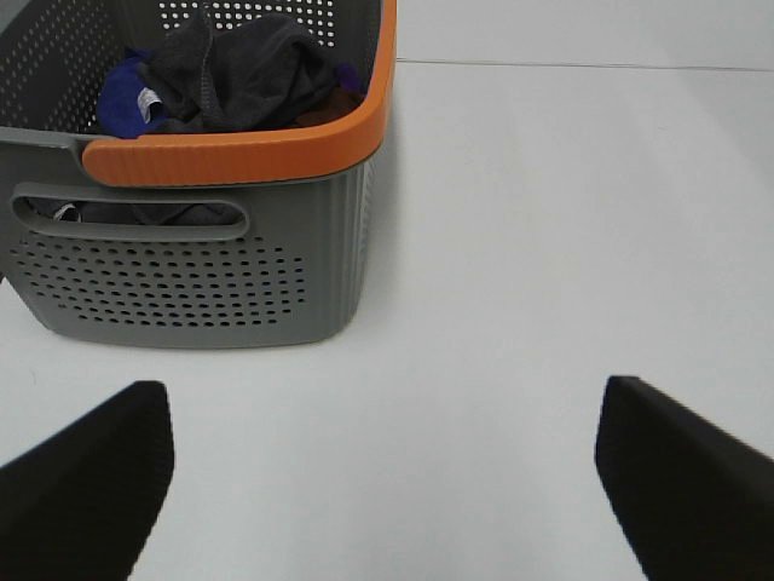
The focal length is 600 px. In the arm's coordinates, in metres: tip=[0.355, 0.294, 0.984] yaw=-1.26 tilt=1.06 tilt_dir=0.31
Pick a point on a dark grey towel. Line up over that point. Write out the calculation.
Dark grey towel: at (248, 78)
Spot straight below the gripper: below the picture
Offset right in the picture ≈ -0.102 m
Offset up in the picture ≈ 0.358 m
Picture right, in the arm's axes = (cos(yaw), sin(yaw)) = (cos(-1.26), sin(-1.26)) = (0.306, -0.952)
Picture up, in the arm's axes = (-sin(yaw), cos(yaw)) = (0.952, 0.306)
Move = offset right × picture right + offset up × picture up = -0.102 × (0.306, -0.952) + 0.358 × (0.952, 0.306) = (0.310, 0.207) m
Target = tip + move = (0.355, 0.294) + (0.310, 0.207) = (0.665, 0.501) m
Length of the move = √(0.310² + 0.207²) = 0.373 m
Lined up already (within 0.02 m)? 0.373 ≥ 0.02, so no
